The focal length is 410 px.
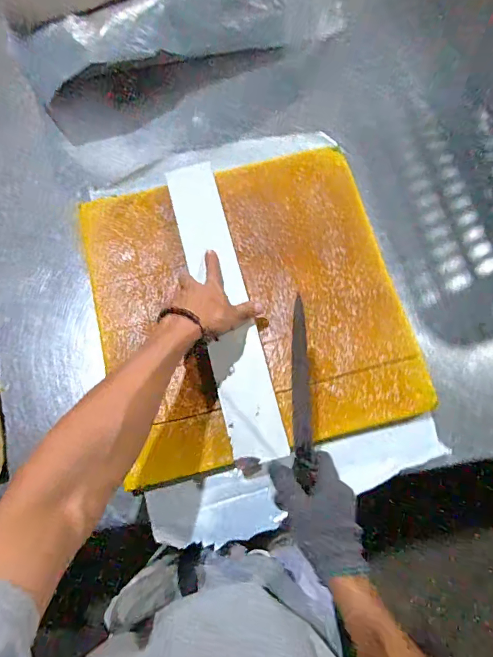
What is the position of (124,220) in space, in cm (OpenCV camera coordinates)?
(-18.7, -16.6, 63.4)

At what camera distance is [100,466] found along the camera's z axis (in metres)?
0.34

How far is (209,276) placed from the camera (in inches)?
21.95

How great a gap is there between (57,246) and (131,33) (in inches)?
13.63

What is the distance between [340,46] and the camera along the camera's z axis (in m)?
0.73

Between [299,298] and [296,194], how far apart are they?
164 millimetres

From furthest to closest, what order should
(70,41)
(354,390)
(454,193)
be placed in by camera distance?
(454,193) → (70,41) → (354,390)

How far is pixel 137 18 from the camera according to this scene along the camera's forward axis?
627 mm

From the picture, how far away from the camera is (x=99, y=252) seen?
0.62 meters

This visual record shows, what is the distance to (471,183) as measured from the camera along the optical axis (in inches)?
26.69

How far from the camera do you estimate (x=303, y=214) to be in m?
0.62

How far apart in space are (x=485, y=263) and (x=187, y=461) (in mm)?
527

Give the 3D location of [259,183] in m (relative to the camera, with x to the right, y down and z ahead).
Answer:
(0.021, -0.224, 0.638)

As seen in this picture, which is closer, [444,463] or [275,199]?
[444,463]

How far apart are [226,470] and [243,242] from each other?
1.074 feet

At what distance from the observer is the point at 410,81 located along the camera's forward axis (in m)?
0.73

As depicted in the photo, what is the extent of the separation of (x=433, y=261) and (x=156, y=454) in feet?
1.66

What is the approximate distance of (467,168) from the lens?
27.14 inches

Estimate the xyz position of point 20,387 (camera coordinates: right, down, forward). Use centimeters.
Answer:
(-33.3, 8.7, 60.7)

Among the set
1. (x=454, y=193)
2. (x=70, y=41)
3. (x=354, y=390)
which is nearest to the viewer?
(x=354, y=390)

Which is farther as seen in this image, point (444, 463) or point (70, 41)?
point (70, 41)

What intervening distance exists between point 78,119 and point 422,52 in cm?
58.7
